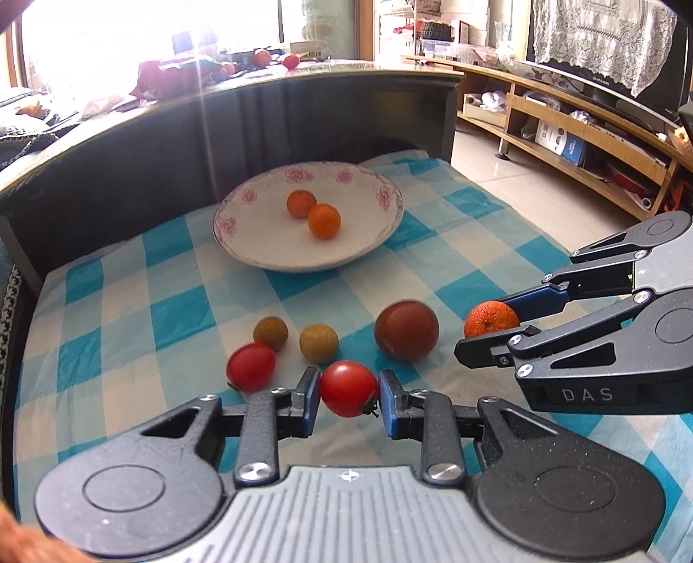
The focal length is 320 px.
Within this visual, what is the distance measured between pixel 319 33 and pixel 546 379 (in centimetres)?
297.0

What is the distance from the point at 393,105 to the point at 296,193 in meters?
0.19

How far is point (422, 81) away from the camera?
13.61 inches

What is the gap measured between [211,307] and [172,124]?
0.633 ft

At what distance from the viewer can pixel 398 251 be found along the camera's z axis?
29.2cm

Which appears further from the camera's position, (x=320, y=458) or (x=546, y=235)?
(x=546, y=235)

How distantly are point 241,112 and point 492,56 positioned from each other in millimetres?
1489

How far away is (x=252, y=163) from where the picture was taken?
0.34 metres

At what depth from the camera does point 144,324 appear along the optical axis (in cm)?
23.7

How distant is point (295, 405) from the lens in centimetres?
10.7

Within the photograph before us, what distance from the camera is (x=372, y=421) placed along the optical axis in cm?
18.8

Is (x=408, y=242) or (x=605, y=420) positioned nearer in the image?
(x=605, y=420)

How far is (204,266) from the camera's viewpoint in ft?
0.94

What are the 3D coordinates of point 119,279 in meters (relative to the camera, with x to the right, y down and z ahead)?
(-0.237, -0.021, 0.272)

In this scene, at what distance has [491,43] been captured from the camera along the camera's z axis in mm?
1216

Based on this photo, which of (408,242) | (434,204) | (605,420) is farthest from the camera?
(434,204)

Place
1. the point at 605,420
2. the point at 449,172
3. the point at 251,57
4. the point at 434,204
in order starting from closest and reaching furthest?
the point at 605,420 → the point at 434,204 → the point at 449,172 → the point at 251,57

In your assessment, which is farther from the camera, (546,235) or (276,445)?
(546,235)

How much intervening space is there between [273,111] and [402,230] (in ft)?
0.63

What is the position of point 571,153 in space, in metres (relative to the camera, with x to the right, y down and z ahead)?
(0.848, -0.561, 0.919)

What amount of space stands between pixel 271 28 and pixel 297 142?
2.54m

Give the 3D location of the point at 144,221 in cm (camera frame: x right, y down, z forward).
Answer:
(-23.6, -9.2, 30.9)

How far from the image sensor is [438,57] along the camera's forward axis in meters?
1.28
